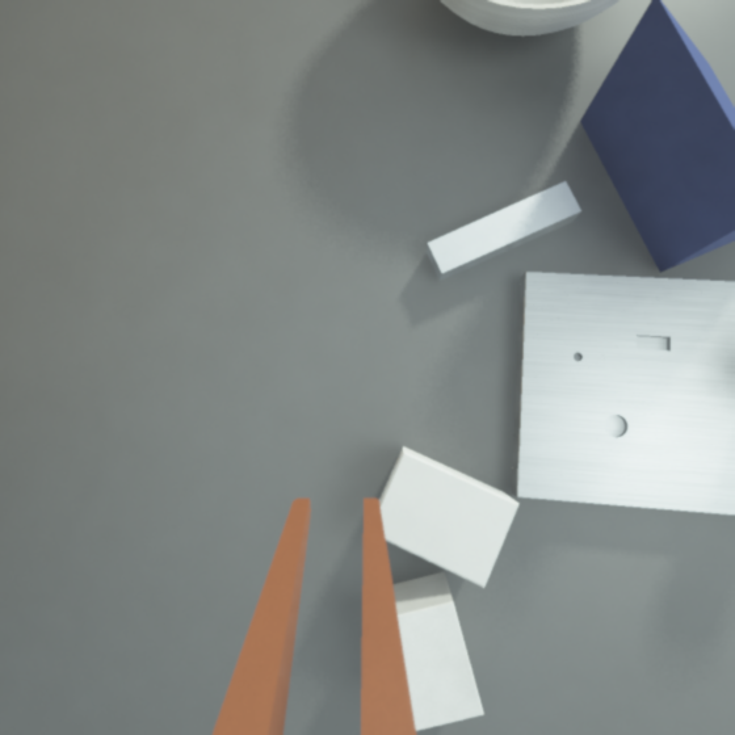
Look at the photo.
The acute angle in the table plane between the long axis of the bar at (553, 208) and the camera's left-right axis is 24 degrees.
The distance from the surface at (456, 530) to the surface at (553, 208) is 19.3cm.
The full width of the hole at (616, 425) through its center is 1.3cm.
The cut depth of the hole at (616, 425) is 0.4cm.
